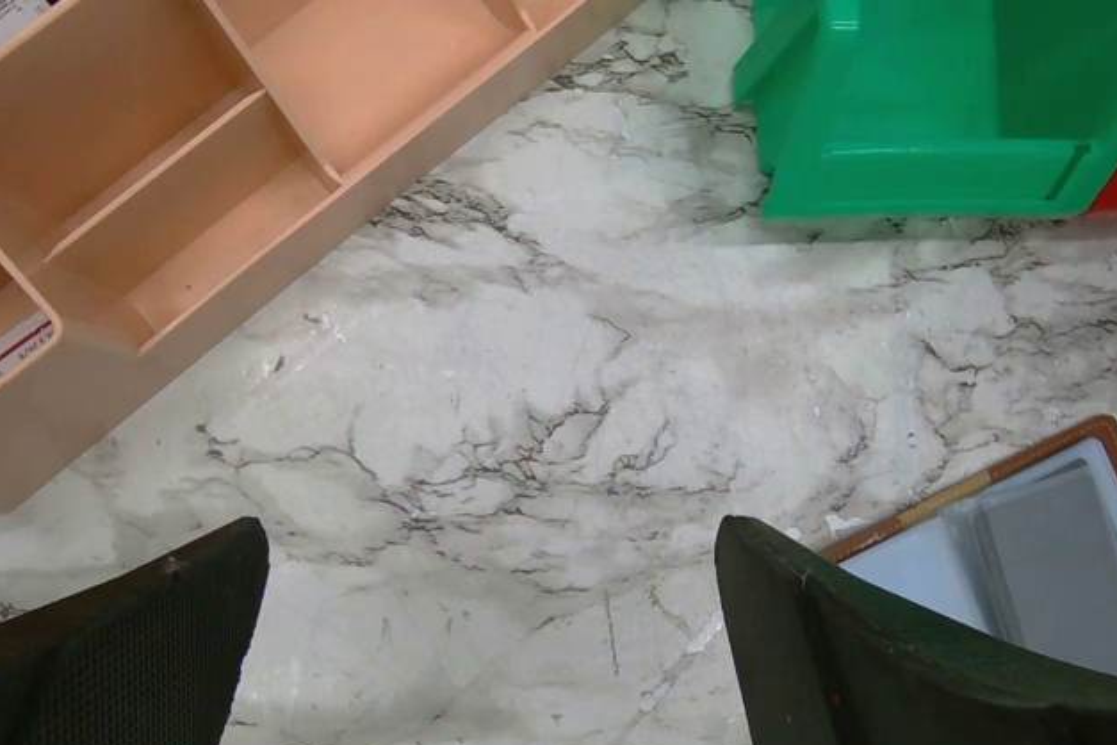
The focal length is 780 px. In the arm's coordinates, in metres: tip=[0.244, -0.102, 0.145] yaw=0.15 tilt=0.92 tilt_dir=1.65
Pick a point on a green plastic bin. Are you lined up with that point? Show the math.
Green plastic bin: pixel (939, 106)
Where the gripper would land if it went straight down: (472, 502)
Error right in the image: about 0.183 m
Error up in the image: about 0.153 m
Image right, in the arm's axes = (cos(yaw), sin(yaw)) = (cos(0.15), sin(0.15)) = (0.989, 0.149)
Image up, in the arm's axes = (-sin(yaw), cos(yaw)) = (-0.149, 0.989)
Move = error right * image right + error up * image up = 0.183 * (0.989, 0.149) + 0.153 * (-0.149, 0.989) = (0.158, 0.179) m
Goal = tip + move = (0.244, -0.102) + (0.158, 0.179) = (0.402, 0.077) m
Length of the move = sqrt(0.158^2 + 0.179^2) = 0.239 m
Lined up (within 0.02 m)? 0.239 >= 0.02, so no
